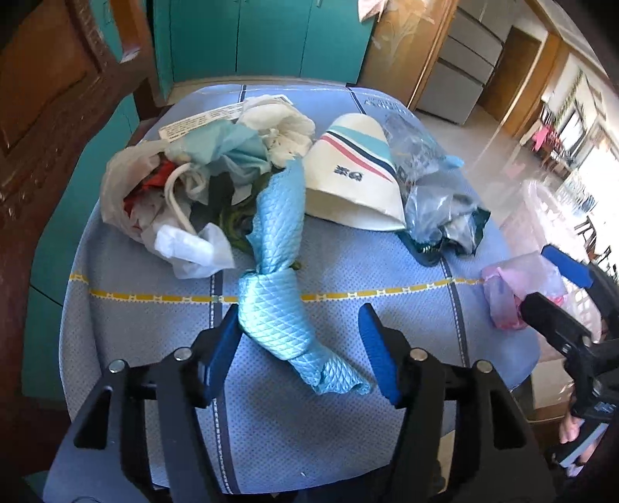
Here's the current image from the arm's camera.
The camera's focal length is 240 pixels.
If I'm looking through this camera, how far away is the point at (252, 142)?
Close to 15.0 cm.

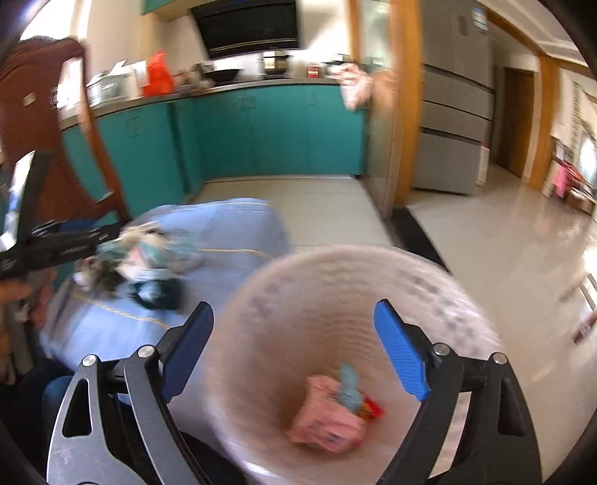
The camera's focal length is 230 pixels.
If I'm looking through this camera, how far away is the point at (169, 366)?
Close to 6.3 cm.

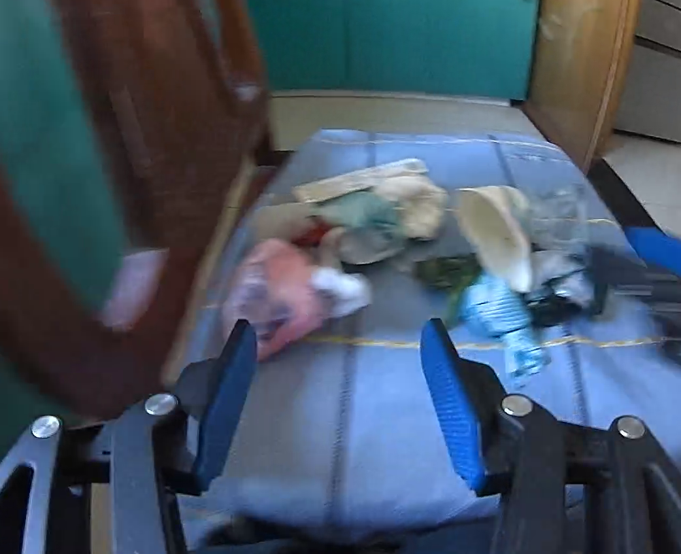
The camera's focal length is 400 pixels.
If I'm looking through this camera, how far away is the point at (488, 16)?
Close to 133.6 cm.

